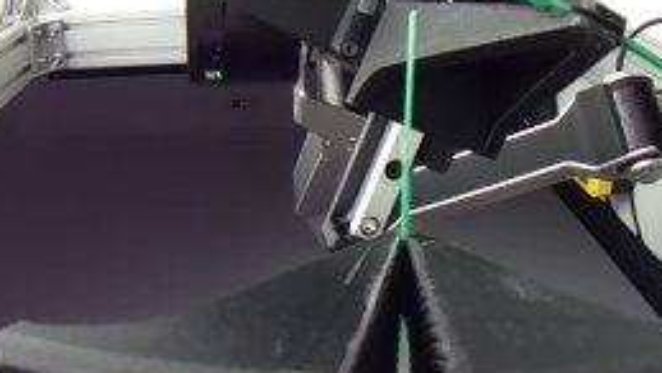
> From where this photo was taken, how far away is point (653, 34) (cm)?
Maybe 56.5 centimetres.
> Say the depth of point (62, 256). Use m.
Approximately 1.018 metres.
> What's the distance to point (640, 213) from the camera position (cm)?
Depth: 63.1 centimetres.
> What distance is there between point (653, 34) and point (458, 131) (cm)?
roughly 53.3 centimetres
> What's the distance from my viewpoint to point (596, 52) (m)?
About 0.099 metres from the camera.
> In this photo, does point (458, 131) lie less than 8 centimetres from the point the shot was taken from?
nope
